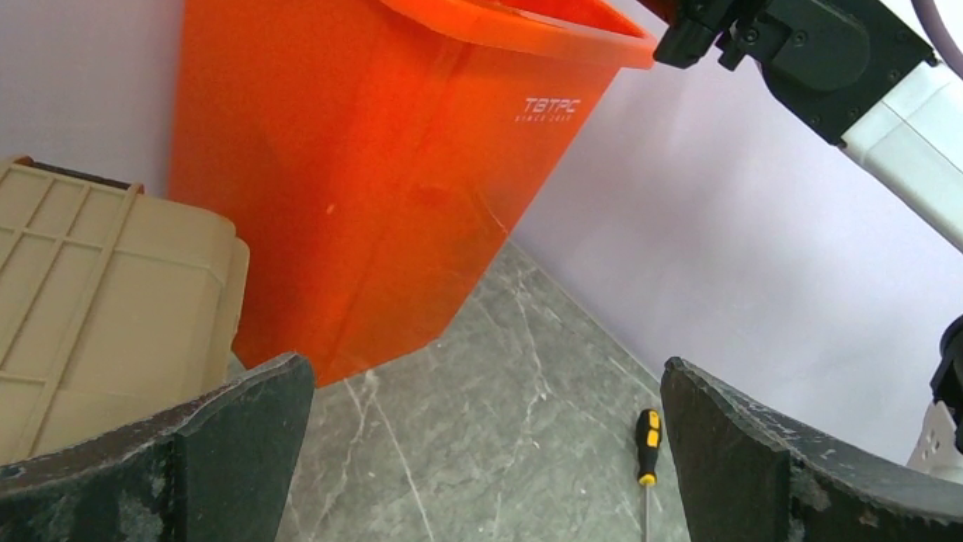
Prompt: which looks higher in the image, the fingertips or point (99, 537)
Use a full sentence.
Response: The fingertips are higher in the image.

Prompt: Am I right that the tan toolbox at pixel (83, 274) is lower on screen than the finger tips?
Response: No.

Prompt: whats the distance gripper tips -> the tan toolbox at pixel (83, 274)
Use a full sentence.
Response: The straight-line distance between the gripper tips and the tan toolbox is 23.7cm.

